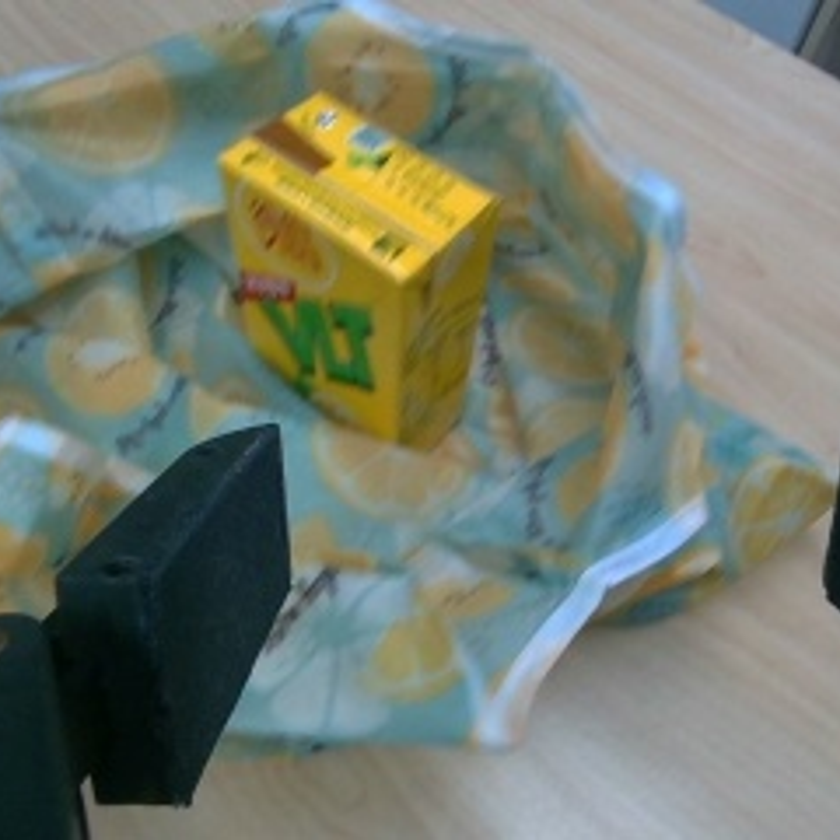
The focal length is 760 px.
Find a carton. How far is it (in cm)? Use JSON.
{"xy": [355, 264], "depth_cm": 18.6}
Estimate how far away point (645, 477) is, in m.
0.218
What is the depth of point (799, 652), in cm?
25.3
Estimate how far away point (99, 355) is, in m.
0.245
